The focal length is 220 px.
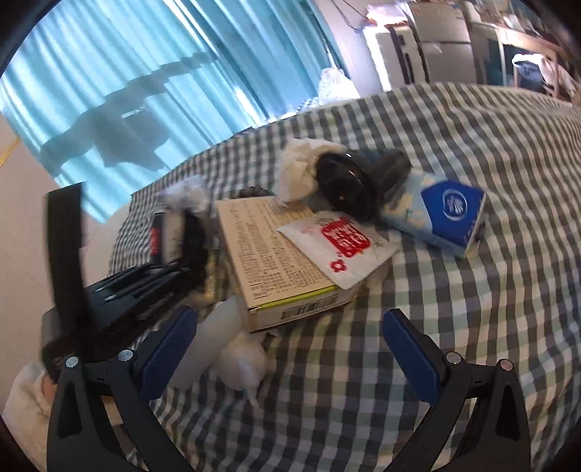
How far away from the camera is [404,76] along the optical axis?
96.8 cm

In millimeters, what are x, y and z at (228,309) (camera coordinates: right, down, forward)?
(-41, 43, 139)

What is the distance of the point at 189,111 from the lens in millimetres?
1123

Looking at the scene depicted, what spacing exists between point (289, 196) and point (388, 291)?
9.3cm

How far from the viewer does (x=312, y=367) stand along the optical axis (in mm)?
130

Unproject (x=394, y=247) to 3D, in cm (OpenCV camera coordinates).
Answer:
(7.4, 0.3, 14.8)

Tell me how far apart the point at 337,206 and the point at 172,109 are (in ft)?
4.245

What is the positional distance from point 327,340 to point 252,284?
0.211 ft

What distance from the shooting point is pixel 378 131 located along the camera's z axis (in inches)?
8.30

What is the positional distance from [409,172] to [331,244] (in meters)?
0.086

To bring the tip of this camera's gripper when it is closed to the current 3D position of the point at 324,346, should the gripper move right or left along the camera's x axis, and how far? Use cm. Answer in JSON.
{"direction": "right", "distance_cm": 2.1}

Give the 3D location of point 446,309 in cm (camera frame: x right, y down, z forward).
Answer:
(9.4, 3.9, 10.7)

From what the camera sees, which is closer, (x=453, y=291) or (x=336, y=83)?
(x=453, y=291)

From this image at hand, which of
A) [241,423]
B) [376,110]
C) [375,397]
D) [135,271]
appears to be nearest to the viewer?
[375,397]

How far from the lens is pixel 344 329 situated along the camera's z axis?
0.443 feet

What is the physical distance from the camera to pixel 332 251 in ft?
0.450

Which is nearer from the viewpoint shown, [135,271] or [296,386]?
[296,386]

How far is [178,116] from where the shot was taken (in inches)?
39.98

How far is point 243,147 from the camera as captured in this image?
29.4cm

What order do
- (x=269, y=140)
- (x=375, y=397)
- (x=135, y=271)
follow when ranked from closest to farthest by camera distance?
(x=375, y=397) < (x=135, y=271) < (x=269, y=140)

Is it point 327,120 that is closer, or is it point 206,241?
point 206,241

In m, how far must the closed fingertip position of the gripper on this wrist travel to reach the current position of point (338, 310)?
0.037

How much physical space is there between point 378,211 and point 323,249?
0.175ft

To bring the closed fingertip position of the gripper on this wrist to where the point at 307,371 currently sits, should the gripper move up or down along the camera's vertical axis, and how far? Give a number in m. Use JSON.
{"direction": "down", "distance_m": 0.048}

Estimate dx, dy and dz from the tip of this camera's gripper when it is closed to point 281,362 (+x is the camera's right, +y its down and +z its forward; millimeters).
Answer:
(-7, 48, 14)

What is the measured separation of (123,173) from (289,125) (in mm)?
898

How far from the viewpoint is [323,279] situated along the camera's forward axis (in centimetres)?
12.2
